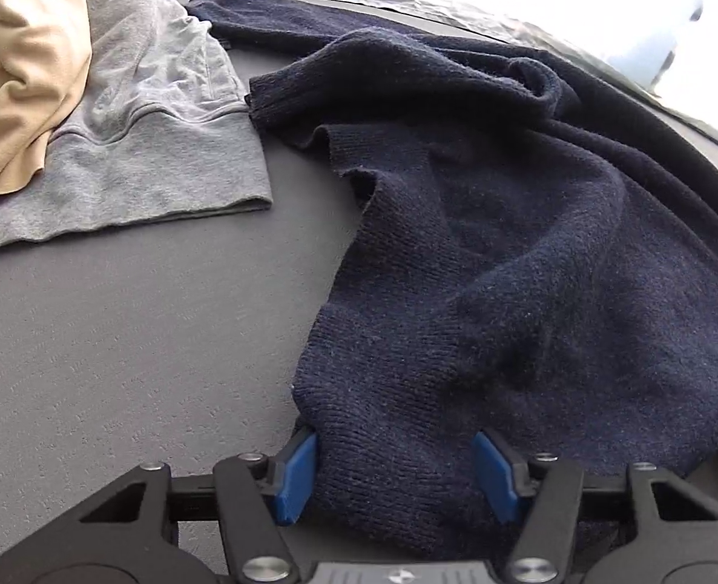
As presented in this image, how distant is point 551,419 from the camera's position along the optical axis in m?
0.158

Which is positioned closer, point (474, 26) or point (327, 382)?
point (327, 382)

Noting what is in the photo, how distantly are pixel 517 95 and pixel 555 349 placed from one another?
6.24 inches

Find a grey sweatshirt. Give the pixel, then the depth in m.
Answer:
(158, 133), 0.239 m

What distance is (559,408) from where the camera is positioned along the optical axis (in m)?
0.161

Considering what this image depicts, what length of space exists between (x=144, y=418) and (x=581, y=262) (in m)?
0.195

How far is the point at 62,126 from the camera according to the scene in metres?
0.229

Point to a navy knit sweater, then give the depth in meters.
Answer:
[552,230], 0.200 meters

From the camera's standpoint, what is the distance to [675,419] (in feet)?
0.481

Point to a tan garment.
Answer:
(7,42)

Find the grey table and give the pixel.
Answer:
[98, 363]

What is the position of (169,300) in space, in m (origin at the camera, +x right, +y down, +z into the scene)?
(-0.086, 0.003, 0.193)

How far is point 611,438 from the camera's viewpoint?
0.487 feet

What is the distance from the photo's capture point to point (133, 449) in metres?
0.151

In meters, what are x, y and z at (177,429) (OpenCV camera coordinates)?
(-0.071, 0.051, 0.159)

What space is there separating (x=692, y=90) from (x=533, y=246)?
1.740ft

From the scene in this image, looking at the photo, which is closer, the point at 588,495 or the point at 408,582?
the point at 408,582

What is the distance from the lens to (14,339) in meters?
0.167

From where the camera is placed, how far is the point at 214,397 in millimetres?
170

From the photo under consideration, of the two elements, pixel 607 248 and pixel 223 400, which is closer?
pixel 223 400

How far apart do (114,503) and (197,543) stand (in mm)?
73
